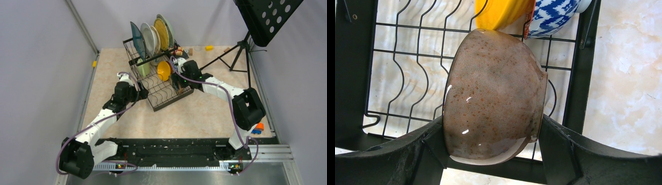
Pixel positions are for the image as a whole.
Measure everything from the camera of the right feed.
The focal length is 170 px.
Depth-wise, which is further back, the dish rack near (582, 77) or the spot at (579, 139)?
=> the dish rack near (582, 77)
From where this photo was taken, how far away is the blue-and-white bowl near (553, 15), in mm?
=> 145 mm
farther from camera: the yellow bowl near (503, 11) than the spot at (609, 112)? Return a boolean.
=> false
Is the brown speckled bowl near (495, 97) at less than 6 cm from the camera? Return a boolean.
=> false
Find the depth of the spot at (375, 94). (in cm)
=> 26.4 cm
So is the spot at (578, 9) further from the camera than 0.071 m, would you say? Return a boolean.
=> true
